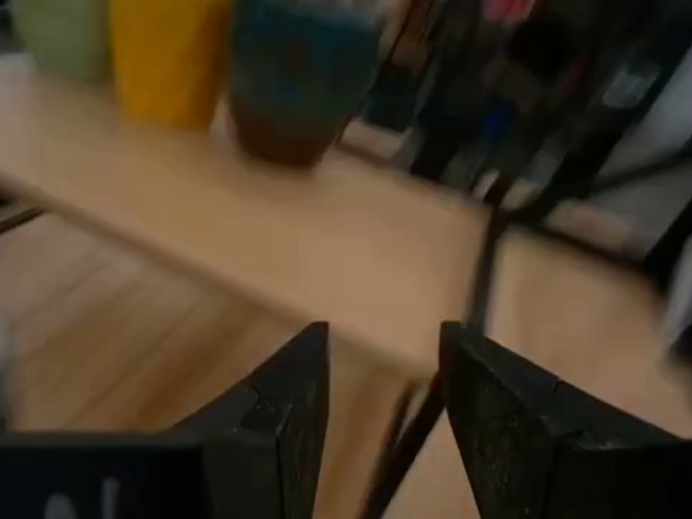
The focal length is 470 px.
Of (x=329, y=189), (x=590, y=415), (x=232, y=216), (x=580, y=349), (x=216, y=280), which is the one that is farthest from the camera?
(x=580, y=349)

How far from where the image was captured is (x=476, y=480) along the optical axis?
8.4 cm

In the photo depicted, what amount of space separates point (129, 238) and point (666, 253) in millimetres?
716

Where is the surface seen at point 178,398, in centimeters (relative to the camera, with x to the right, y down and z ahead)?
(-12.2, 10.1, 33.8)

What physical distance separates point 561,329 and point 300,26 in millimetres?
447

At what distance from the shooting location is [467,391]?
87 millimetres

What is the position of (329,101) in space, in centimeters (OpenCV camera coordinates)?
(-1.1, -10.2, 30.1)

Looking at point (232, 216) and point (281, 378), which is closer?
point (281, 378)

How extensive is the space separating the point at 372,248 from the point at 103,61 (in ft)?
0.83

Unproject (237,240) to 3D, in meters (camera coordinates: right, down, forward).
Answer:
(-0.060, -0.011, 0.257)

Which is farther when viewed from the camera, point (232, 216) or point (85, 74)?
point (85, 74)

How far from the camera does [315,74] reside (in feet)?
0.94

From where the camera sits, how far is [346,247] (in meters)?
0.28

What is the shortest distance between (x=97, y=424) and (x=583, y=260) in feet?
2.20

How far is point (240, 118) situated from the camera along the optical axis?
1.036 feet

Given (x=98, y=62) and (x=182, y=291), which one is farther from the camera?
(x=182, y=291)

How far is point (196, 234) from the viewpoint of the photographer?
0.25m

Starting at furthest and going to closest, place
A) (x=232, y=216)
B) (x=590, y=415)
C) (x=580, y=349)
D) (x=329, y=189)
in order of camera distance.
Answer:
(x=580, y=349) > (x=329, y=189) > (x=232, y=216) > (x=590, y=415)

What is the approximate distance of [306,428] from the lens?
2.97 inches

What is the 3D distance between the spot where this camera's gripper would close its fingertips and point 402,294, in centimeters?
15.3

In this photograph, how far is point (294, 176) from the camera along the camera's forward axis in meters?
0.34

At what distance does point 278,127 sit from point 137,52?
111 millimetres

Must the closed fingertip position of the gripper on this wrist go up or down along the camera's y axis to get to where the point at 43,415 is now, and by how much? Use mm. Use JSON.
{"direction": "down", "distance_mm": 82}

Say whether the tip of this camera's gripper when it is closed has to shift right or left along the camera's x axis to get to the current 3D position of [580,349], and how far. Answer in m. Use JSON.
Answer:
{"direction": "right", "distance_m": 0.253}

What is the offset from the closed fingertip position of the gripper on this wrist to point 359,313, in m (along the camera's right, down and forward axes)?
(-0.004, 0.007, 0.128)

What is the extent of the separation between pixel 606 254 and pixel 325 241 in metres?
0.62

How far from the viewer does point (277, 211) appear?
29.3cm
